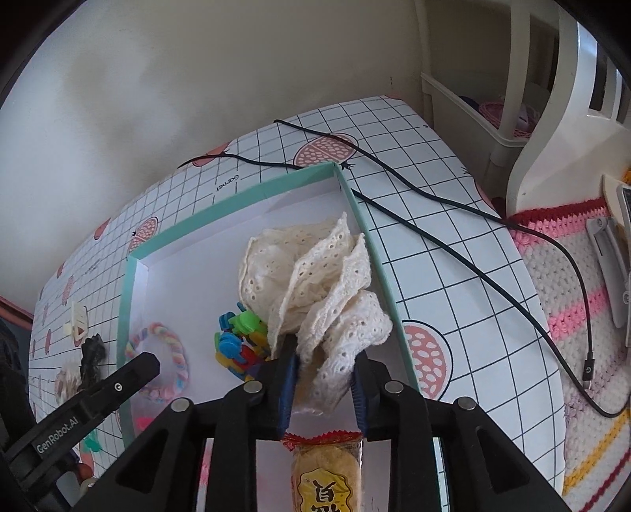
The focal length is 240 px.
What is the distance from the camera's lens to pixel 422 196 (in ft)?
0.577

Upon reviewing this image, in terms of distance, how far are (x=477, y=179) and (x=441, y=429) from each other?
0.317m

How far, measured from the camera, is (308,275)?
114mm

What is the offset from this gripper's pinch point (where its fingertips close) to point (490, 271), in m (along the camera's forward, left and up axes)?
(0.009, -0.118, 0.041)

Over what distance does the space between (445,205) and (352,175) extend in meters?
0.085

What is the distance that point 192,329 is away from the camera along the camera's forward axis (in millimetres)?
175

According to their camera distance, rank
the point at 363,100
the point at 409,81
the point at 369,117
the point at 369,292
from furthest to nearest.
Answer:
1. the point at 409,81
2. the point at 363,100
3. the point at 369,117
4. the point at 369,292

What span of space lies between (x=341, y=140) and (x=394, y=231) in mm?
121

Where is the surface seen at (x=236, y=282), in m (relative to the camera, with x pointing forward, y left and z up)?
(0.180, 0.065, -0.003)

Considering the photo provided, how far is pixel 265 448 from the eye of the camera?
0.412 feet

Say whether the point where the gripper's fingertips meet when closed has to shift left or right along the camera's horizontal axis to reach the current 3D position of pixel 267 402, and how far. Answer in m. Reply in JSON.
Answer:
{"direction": "left", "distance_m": 0.019}

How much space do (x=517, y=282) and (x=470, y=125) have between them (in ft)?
0.702

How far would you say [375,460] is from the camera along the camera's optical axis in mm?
109

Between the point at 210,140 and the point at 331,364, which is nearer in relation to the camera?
the point at 331,364

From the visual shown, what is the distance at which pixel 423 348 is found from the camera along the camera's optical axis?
13.3 centimetres

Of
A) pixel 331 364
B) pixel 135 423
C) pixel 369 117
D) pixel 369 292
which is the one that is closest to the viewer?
pixel 331 364

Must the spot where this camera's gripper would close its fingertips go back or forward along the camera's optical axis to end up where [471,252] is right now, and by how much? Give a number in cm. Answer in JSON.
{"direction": "forward", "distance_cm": 1.9}

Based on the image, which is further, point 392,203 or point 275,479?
point 392,203

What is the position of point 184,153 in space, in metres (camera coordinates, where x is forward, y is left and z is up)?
(0.350, 0.248, 0.228)

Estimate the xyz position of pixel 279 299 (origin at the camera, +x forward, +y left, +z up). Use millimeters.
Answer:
(112, 19, -10)

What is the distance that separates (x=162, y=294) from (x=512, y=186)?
0.320 metres

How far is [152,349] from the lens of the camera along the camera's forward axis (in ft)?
0.582

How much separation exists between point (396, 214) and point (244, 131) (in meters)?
0.326

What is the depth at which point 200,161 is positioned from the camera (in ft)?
0.942

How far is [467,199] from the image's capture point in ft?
0.537

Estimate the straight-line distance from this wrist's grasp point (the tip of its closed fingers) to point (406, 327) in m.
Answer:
0.054

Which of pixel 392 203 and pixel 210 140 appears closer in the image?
pixel 392 203
